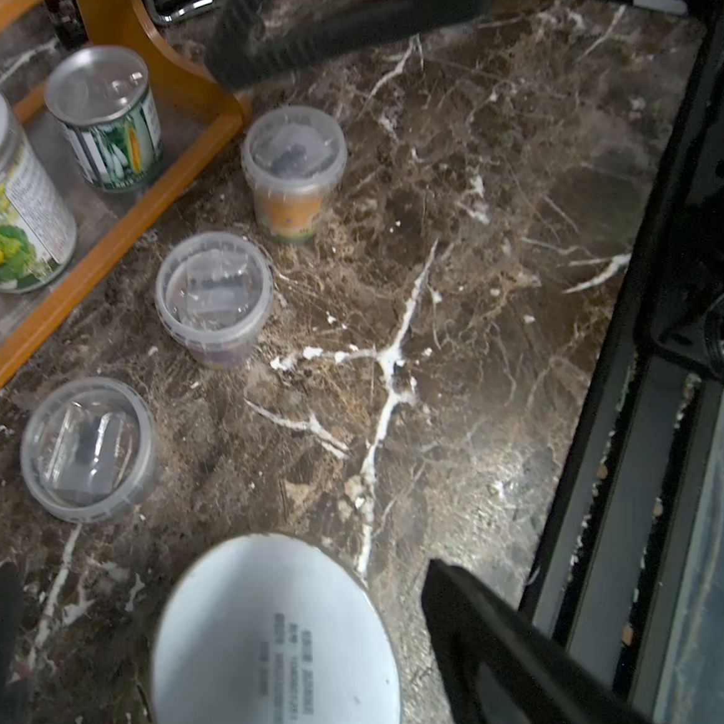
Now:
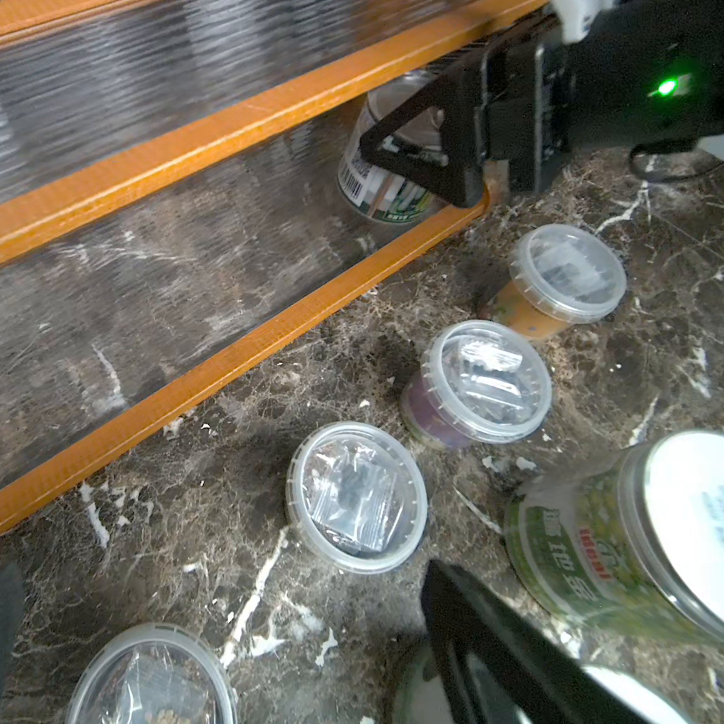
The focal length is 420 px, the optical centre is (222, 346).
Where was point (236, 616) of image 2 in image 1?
[47, 594]
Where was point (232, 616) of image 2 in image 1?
[43, 596]
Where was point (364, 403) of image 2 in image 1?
[153, 350]
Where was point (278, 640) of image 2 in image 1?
[89, 602]
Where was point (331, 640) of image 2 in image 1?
[138, 584]
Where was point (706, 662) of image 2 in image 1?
[494, 477]
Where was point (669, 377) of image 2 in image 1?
[448, 216]
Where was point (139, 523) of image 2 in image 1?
out of view
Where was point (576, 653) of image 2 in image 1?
[372, 513]
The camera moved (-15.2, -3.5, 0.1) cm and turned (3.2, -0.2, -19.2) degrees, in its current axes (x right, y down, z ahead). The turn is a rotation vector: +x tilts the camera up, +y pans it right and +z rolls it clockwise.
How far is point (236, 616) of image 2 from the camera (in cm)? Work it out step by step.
In image 1: (47, 594)
Lens distortion: small, but non-square pixels can throw off triangulation
Depth ≈ 23.9 cm
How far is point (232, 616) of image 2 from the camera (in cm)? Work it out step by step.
In image 1: (43, 596)
Lens distortion: small, but non-square pixels can throw off triangulation
Depth ≈ 23.9 cm
